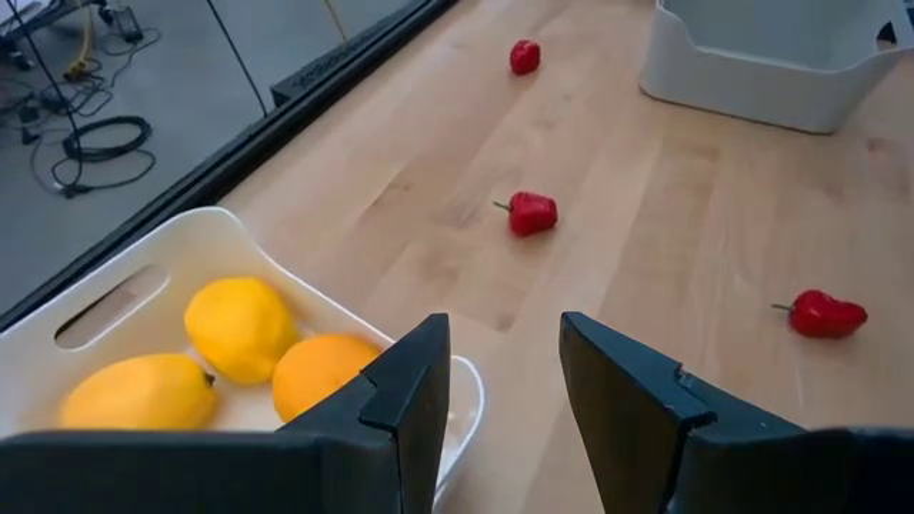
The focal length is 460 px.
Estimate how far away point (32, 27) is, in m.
2.337
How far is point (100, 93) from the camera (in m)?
2.077
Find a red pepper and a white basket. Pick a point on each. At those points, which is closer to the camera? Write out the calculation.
Red pepper: pixel (826, 319), depth ≈ 27.0 cm
White basket: pixel (786, 77), depth ≈ 38.1 cm
Comparison: 27.0 < 38.1
Closer to the camera: red pepper
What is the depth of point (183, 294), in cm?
25.4
